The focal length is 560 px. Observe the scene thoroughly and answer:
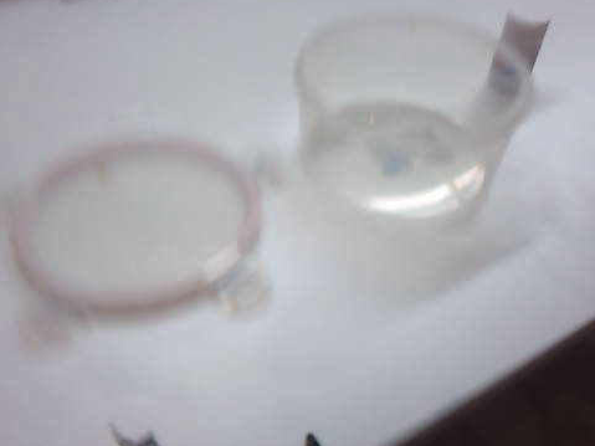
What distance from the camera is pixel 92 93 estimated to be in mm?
485

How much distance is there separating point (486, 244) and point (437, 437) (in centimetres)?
13.2

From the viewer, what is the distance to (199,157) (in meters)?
0.42

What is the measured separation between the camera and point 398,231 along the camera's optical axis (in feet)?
1.25

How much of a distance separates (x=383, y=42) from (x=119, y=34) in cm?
27.5

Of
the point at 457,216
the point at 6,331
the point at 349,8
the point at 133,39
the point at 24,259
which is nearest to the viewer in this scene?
the point at 6,331

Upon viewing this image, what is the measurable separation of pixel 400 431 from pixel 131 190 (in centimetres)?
24.0

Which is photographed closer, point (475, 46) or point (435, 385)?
point (435, 385)

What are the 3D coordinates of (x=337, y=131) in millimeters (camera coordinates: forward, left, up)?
(453, -32, 74)

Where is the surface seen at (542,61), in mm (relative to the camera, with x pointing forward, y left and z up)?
(537, -229, 151)

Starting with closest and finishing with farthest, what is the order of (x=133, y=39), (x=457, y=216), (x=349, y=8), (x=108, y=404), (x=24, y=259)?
(x=108, y=404)
(x=24, y=259)
(x=457, y=216)
(x=133, y=39)
(x=349, y=8)

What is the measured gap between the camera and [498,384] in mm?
306

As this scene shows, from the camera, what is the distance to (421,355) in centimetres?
31.5

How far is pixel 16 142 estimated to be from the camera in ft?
1.43

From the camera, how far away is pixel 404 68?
0.46 meters

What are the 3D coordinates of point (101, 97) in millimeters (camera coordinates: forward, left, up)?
(481, 167, 107)

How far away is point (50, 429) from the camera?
0.906ft

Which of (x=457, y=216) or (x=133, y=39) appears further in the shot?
(x=133, y=39)

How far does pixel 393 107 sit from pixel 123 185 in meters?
0.23

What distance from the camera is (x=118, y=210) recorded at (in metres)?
0.38

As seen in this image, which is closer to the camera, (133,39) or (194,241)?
(194,241)

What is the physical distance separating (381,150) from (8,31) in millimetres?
393

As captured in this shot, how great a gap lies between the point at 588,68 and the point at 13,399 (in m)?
0.53
